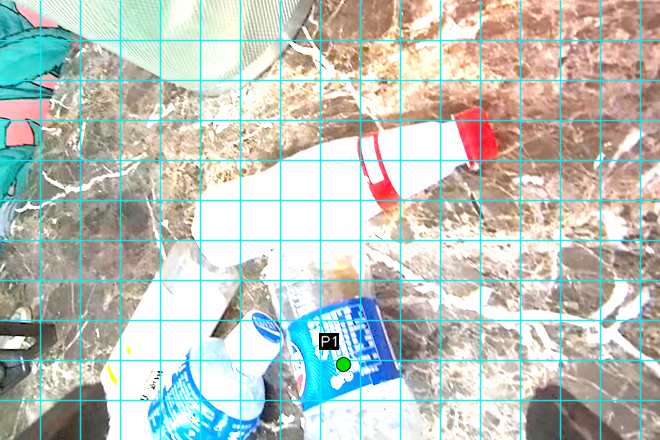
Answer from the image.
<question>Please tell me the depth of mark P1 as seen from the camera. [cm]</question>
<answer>22 centimeters</answer>
